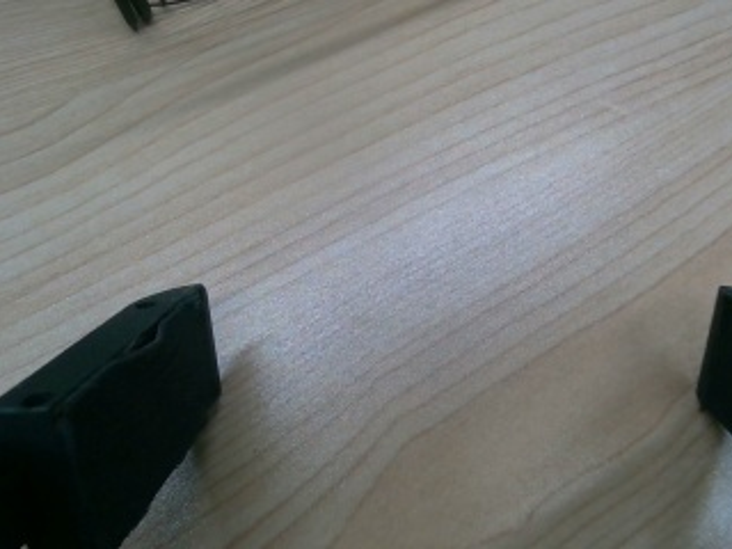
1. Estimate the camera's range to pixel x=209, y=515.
92 mm
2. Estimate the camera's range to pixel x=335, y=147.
127 mm
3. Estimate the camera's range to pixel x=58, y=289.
115 mm
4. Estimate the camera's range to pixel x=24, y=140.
135 mm
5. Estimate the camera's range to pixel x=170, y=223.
120 mm
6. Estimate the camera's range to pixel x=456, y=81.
135 mm
